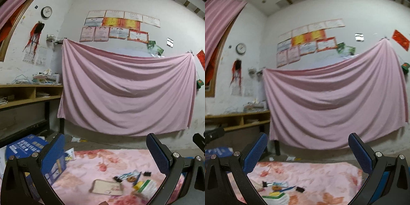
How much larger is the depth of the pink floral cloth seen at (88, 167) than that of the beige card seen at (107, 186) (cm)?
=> 7.4
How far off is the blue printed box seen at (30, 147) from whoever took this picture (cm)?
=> 18.1
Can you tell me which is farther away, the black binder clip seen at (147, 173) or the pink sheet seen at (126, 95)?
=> pink sheet
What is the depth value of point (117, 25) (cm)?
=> 101.9
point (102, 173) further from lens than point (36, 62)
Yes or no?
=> No
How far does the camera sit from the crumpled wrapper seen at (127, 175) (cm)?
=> 22.9
